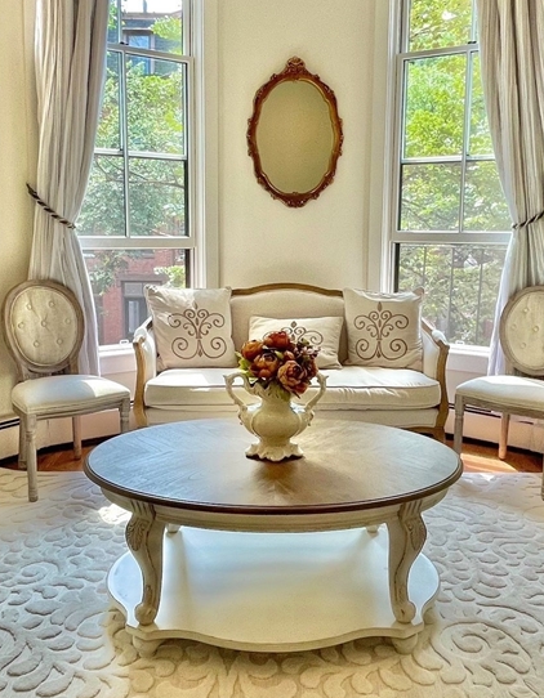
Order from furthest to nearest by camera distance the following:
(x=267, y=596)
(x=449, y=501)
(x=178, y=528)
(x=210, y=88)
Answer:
(x=210, y=88) → (x=449, y=501) → (x=178, y=528) → (x=267, y=596)

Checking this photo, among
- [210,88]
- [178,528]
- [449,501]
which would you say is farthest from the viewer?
[210,88]

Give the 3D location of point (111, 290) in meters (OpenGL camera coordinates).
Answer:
(-0.98, 0.36, -4.09)

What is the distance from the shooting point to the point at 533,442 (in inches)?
153

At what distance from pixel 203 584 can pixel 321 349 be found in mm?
1766

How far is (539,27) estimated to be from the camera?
3.48m

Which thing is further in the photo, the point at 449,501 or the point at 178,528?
the point at 449,501

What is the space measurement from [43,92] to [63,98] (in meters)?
0.11

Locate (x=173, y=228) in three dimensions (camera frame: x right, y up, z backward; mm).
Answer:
(-619, 759, -4183)

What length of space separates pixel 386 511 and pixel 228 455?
2.02 ft

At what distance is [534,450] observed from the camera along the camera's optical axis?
3890mm

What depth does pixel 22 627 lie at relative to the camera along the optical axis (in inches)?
86.4

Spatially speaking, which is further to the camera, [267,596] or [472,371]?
[472,371]

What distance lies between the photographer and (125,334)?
165 inches

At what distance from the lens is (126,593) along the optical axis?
87.8 inches

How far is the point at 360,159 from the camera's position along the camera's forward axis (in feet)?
13.7

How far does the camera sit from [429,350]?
359 centimetres

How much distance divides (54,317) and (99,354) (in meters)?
0.48

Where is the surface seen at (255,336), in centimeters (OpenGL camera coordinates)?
(-9, 7, -382)

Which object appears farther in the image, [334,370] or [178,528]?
[334,370]

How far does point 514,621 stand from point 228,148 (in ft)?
10.1

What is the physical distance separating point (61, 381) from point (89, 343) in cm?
47

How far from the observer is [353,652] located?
2075mm
